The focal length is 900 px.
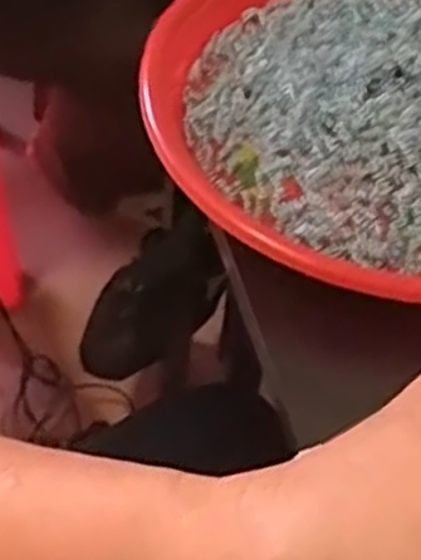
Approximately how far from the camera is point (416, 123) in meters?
0.413

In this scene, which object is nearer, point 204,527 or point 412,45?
point 204,527

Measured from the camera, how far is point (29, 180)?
133.4 centimetres

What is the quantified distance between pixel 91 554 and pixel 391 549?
7.9 cm

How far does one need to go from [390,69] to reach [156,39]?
115 mm

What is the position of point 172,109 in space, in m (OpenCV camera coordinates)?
(-0.017, -0.079, 0.410)

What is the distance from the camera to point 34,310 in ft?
4.097

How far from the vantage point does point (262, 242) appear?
0.356m

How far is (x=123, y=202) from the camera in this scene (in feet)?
4.374

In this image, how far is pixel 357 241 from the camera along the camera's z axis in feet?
1.224

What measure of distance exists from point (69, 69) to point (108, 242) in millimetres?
396

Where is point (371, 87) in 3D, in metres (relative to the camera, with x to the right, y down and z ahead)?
(0.077, -0.093, 0.425)

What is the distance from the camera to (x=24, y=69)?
0.965m

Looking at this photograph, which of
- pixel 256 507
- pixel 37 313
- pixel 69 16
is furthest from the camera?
pixel 37 313

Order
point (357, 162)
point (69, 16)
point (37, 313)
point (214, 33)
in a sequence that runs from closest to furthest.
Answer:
point (357, 162), point (214, 33), point (69, 16), point (37, 313)

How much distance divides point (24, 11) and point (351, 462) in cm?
77.1

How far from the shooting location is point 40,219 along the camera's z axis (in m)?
1.340

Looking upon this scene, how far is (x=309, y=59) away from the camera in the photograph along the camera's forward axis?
1.424 feet

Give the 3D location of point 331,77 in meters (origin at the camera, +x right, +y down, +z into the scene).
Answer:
(0.058, -0.098, 0.425)

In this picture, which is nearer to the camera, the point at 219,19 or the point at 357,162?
the point at 357,162

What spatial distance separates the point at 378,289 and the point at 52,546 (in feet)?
0.519

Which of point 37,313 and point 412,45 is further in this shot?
point 37,313
